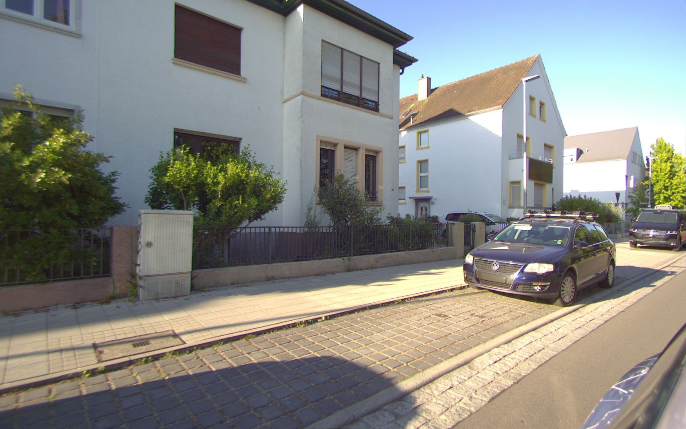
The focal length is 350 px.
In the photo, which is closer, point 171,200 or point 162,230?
point 162,230

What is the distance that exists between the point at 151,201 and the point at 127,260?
1.72m

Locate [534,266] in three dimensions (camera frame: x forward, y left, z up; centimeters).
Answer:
(592, -328, -91)

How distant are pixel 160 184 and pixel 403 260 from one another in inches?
252

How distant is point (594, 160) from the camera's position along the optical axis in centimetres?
4034

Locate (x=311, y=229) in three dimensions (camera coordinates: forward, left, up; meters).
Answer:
(8.70, 0.65, -0.46)

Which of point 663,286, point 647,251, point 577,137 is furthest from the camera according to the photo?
point 577,137

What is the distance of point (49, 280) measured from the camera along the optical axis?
16.4 ft

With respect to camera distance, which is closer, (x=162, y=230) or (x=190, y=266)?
(x=162, y=230)

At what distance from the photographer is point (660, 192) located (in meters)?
41.2

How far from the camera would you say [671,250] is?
15.5 meters

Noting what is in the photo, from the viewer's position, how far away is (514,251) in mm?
6206

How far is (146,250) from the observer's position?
17.9 feet

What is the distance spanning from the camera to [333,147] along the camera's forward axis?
440 inches

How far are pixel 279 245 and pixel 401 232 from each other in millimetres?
3566

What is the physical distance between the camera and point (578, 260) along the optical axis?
248 inches

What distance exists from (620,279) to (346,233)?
6666 mm

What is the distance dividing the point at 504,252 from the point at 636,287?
3.72 meters

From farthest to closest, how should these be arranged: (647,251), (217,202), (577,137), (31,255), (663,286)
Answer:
(577,137), (647,251), (663,286), (217,202), (31,255)

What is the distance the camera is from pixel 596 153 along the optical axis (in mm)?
41207

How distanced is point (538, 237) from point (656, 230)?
554 inches

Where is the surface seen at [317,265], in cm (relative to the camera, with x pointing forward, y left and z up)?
(798, 47, -120)

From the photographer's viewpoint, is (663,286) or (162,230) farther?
(663,286)
